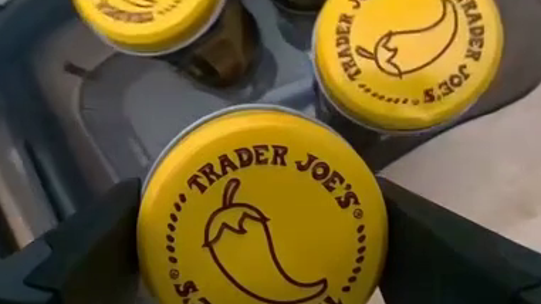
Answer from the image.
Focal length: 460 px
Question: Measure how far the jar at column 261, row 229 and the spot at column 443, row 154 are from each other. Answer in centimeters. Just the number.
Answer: 17.3

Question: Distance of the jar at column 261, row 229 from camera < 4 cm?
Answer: No

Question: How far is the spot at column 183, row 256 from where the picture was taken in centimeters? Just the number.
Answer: 8.5

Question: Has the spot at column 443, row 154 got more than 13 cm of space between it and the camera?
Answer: Yes

